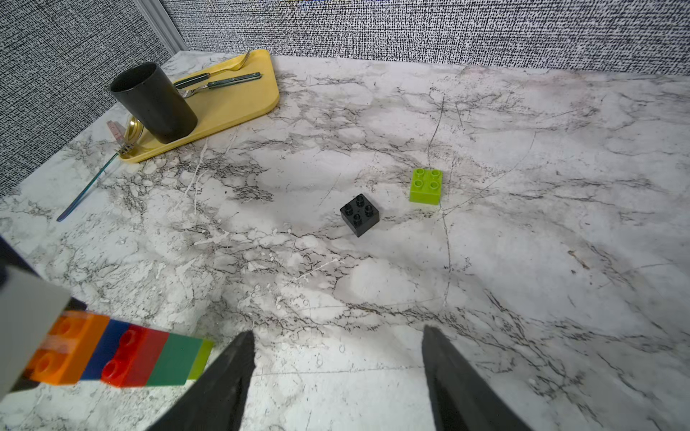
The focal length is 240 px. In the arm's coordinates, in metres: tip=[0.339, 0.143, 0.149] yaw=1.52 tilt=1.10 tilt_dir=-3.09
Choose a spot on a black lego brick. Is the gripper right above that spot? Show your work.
Black lego brick: pixel (360, 213)
Going straight down, the gripper lands at: (368, 373)
Offset right in the picture ≈ 0.002 m
Offset up in the picture ≈ 0.139 m
Picture right, in the arm's axes = (cos(yaw), sin(yaw)) = (cos(1.52), sin(1.52)) = (0.051, 0.999)
Picture up, in the arm's axes = (-sin(yaw), cos(yaw)) = (-0.999, 0.051)
Move = offset right × picture right + offset up × picture up = 0.002 × (0.051, 0.999) + 0.139 × (-0.999, 0.051) = (-0.139, 0.009) m
New position = tip + move = (0.339, 0.143) + (-0.139, 0.009) = (0.200, 0.152) m
Length of the move = √((-0.139)² + 0.009²) = 0.139 m
Lined up (within 0.02 m)? 0.139 ≥ 0.02, so no
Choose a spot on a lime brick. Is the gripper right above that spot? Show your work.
Lime brick: pixel (427, 178)
Going straight down, the gripper lands at: (368, 373)
Offset right in the picture ≈ 0.079 m
Offset up in the picture ≈ 0.172 m
Picture right, in the arm's axes = (cos(yaw), sin(yaw)) = (cos(1.52), sin(1.52)) = (0.051, 0.999)
Picture up, in the arm's axes = (-sin(yaw), cos(yaw)) = (-0.999, 0.051)
Move = offset right × picture right + offset up × picture up = 0.079 × (0.051, 0.999) + 0.172 × (-0.999, 0.051) = (-0.168, 0.088) m
New position = tip + move = (0.339, 0.143) + (-0.168, 0.088) = (0.171, 0.231) m
Length of the move = √((-0.168)² + 0.088²) = 0.190 m
Lined up (within 0.02 m)? 0.190 ≥ 0.02, so no
